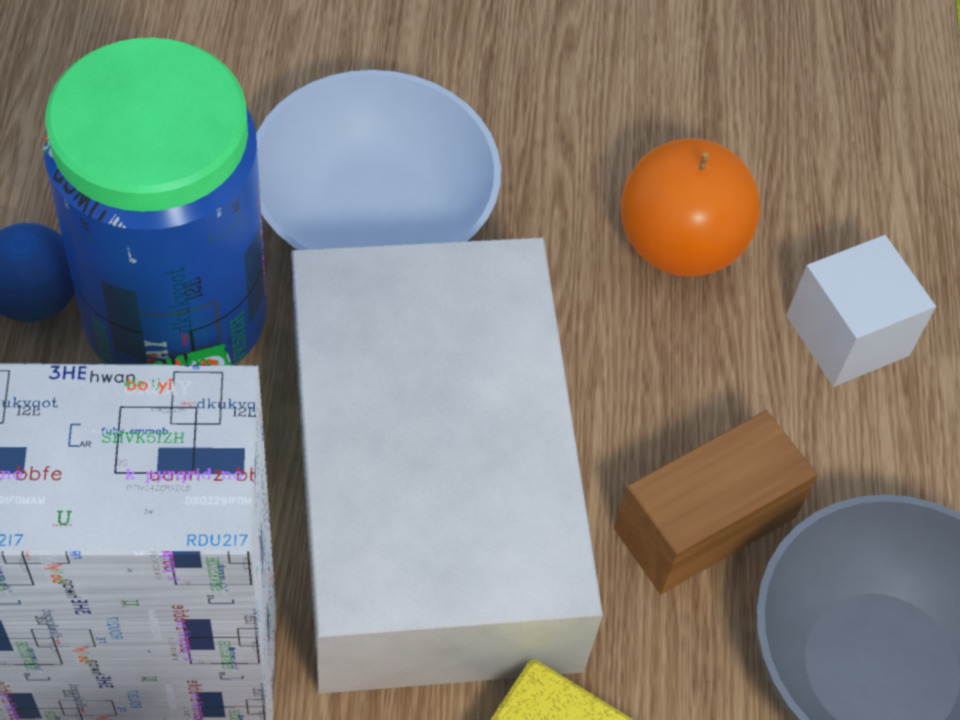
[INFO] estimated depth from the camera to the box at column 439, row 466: 675 millimetres.
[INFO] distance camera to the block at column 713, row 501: 697 millimetres.
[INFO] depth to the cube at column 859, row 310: 749 millimetres.
